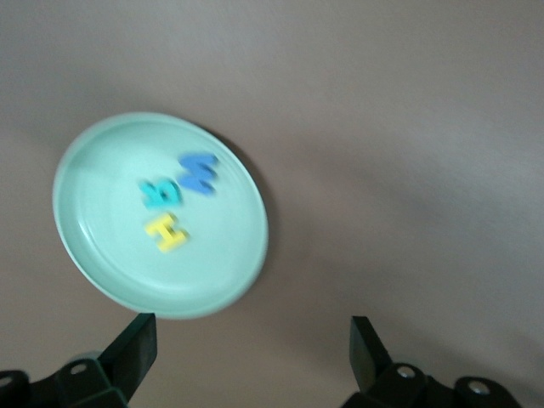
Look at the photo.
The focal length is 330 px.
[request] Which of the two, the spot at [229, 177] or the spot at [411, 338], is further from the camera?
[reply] spot at [411, 338]
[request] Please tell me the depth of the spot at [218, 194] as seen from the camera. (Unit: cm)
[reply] 31.3
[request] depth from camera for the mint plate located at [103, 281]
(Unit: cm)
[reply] 33.3
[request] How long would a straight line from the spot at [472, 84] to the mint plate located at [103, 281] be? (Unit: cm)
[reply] 38.7
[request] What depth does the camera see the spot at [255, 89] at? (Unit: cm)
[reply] 28.4
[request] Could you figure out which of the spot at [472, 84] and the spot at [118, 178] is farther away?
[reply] spot at [118, 178]
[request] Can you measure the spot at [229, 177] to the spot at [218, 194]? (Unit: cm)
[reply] 2.0
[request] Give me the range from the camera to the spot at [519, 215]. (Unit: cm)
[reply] 30.5
